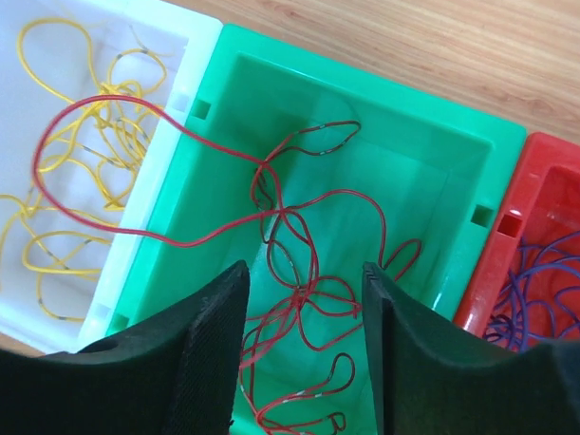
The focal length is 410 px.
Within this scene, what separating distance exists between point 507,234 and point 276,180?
0.401 ft

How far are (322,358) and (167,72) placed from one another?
18.4cm

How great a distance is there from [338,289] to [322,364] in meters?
0.043

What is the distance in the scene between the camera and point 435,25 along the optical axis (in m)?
0.218

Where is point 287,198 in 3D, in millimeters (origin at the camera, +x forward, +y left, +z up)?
(231, 1, 10)

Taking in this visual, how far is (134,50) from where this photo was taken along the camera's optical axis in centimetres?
23.8

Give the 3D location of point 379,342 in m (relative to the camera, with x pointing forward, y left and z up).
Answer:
(0.104, -0.023, -0.032)

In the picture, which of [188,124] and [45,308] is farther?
[45,308]

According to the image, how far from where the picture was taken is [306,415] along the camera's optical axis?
20.8cm

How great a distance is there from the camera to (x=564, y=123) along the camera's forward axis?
0.204 m

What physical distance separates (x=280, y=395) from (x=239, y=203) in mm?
104

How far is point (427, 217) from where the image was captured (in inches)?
8.47

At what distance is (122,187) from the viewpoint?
0.249m

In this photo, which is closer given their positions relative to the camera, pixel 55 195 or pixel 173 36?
pixel 173 36

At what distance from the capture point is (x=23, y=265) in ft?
0.849

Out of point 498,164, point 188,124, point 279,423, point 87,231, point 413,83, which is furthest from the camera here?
point 87,231

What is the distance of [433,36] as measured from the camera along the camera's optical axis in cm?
21.8

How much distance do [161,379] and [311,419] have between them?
0.522 ft

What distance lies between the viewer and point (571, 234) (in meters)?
0.194

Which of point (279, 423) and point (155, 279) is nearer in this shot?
point (155, 279)

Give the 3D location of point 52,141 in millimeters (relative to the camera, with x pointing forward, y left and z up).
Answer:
(250, 139, 44)

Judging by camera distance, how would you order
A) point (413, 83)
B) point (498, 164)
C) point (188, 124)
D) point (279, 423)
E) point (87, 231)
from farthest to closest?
1. point (87, 231)
2. point (413, 83)
3. point (279, 423)
4. point (188, 124)
5. point (498, 164)

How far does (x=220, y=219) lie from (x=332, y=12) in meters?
0.134
